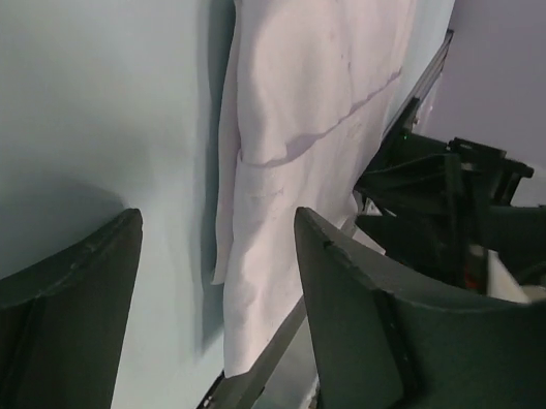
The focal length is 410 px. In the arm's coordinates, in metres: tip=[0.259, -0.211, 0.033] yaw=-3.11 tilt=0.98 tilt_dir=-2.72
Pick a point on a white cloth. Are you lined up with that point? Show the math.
White cloth: at (326, 4)
Spot straight below the gripper: (164, 193)
Offset right in the picture ≈ 0.067 m
Offset up in the picture ≈ 0.065 m
Picture right, in the arm's axes = (cos(yaw), sin(yaw)) = (cos(-3.11), sin(-3.11)) = (-1.000, -0.032)
Picture up, in the arm's axes = (-sin(yaw), cos(yaw)) = (0.032, -1.000)
Move = offset right × picture right + offset up × picture up = 0.067 × (-1.000, -0.032) + 0.065 × (0.032, -1.000) = (-0.065, -0.067) m
Goal = tip + move = (0.259, -0.211) + (-0.065, -0.067) = (0.194, -0.278) m
Distance to move = √((-0.065)² + (-0.067)²) = 0.093 m
Lined up (within 0.02 m)? 0.093 ≥ 0.02, so no
